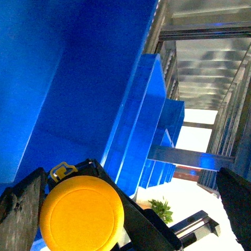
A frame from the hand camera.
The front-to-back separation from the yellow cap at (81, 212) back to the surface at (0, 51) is 16.5 cm.
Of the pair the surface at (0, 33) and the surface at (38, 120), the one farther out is the surface at (38, 120).
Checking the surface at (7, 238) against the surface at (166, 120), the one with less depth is the surface at (7, 238).
